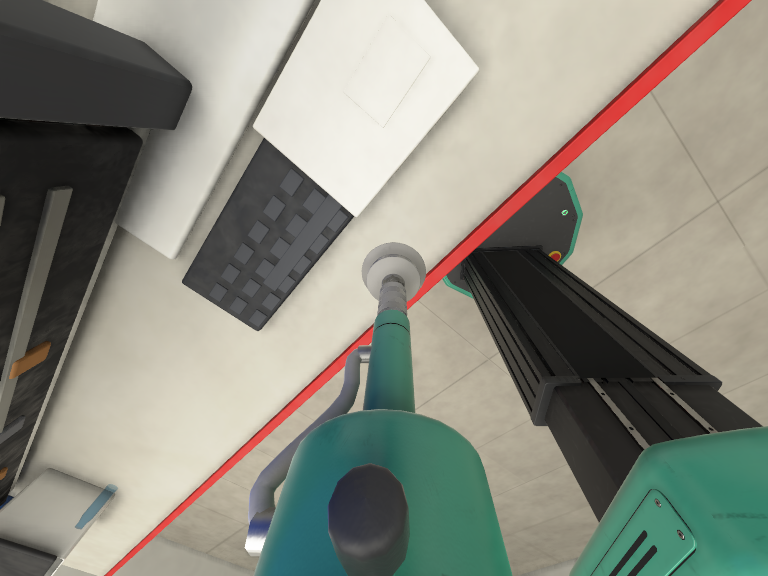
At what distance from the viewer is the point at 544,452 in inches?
77.23

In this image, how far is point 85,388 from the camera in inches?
28.98

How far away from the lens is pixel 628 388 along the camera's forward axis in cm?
44.3

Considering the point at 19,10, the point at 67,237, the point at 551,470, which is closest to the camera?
the point at 19,10

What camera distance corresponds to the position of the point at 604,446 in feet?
1.202

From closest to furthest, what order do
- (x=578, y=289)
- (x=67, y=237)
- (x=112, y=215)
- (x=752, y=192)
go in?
(x=67, y=237) → (x=112, y=215) → (x=578, y=289) → (x=752, y=192)

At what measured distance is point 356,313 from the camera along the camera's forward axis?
580 millimetres

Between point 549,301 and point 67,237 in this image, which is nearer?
point 67,237

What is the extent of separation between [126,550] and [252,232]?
1.755 m

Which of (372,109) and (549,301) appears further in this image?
(549,301)

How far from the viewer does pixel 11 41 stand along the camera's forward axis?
0.212m

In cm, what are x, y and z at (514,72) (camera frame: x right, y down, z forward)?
(18.3, -30.2, 38.1)

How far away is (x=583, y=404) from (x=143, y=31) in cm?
82.9

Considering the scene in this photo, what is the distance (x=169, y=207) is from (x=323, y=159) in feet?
0.972

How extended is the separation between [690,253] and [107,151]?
198.5 cm

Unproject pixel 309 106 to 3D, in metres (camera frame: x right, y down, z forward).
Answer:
(-0.105, -0.255, 0.383)

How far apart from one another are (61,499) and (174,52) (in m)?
1.392

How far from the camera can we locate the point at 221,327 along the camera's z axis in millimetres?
616

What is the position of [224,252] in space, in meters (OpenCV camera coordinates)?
(-0.296, -0.066, 0.505)

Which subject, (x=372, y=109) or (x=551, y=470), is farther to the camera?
(x=551, y=470)

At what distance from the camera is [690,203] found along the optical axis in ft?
3.788

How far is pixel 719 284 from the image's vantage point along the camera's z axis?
1313 millimetres

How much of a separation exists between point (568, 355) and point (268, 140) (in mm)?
636
